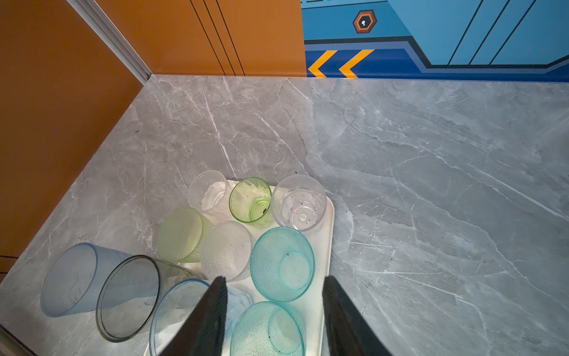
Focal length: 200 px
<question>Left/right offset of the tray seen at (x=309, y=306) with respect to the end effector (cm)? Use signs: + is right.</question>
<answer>5.1</answer>
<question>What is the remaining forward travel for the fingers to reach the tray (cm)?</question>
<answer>12.7</answer>
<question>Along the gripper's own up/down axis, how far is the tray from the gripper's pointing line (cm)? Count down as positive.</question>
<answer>22.6</answer>
